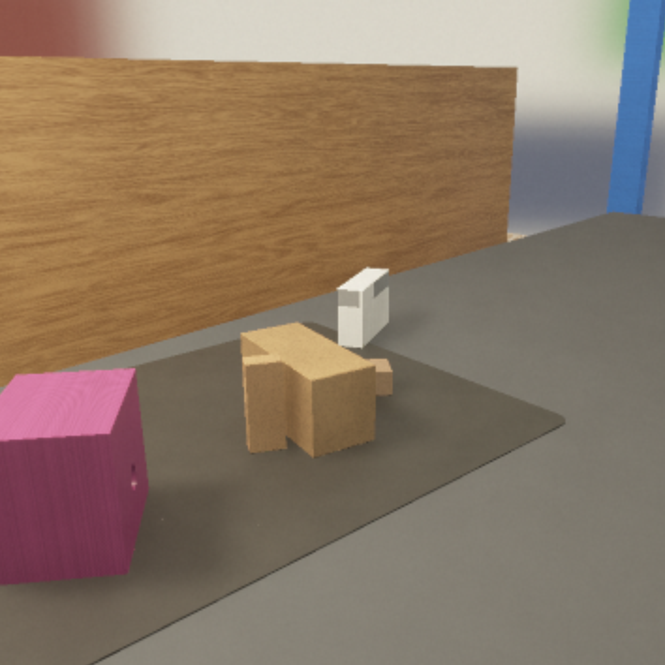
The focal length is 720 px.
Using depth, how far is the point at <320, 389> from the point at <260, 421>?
approx. 0.052 m
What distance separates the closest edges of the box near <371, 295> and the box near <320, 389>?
approx. 0.111 m
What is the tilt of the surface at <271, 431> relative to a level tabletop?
approx. 90 deg
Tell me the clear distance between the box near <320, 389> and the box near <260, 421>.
approx. 0.005 m
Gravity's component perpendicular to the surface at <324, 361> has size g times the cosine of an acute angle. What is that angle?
approx. 0 deg
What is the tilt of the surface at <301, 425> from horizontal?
approx. 90 deg
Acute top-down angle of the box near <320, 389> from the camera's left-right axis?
approx. 59 deg
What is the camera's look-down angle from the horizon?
approx. 19 deg
